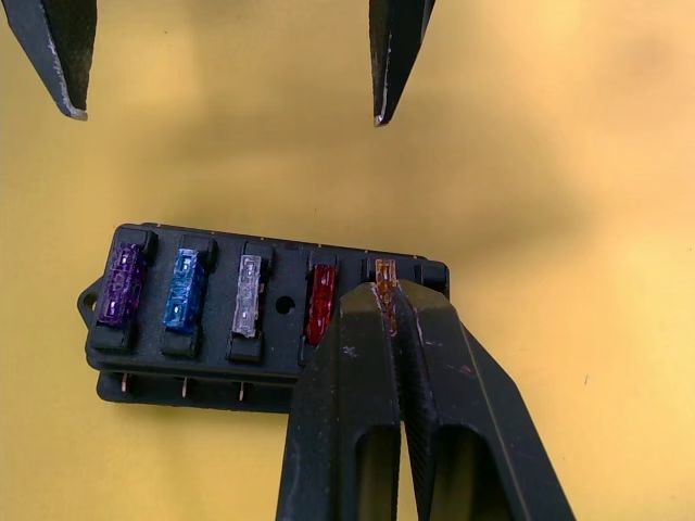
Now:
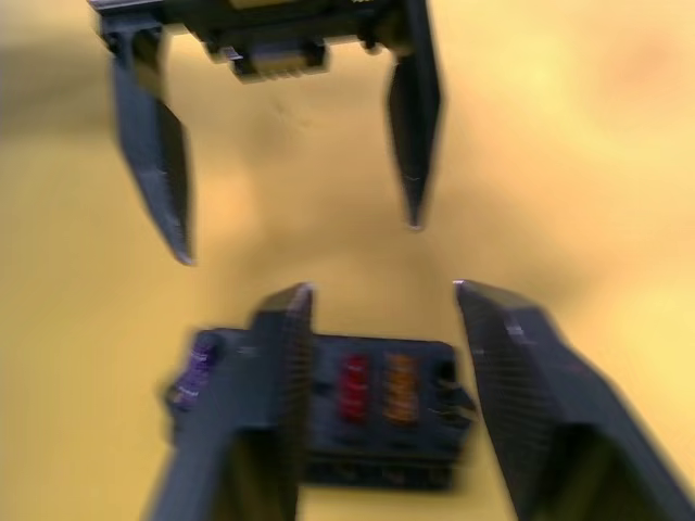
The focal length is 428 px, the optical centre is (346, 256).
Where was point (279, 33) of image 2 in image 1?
out of view
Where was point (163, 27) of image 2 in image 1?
out of view
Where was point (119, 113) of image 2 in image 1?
out of view
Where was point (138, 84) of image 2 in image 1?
out of view
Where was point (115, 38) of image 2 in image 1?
out of view
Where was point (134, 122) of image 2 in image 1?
out of view
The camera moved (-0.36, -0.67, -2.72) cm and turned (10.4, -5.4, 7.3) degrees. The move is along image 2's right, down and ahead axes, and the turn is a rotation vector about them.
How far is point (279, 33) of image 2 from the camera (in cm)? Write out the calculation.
Same point in image 1: out of view, so can't triangulate
Depth ≈ 13.9 cm
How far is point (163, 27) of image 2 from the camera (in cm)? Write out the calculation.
Same point in image 1: out of view, so can't triangulate
Depth ≈ 13.5 cm
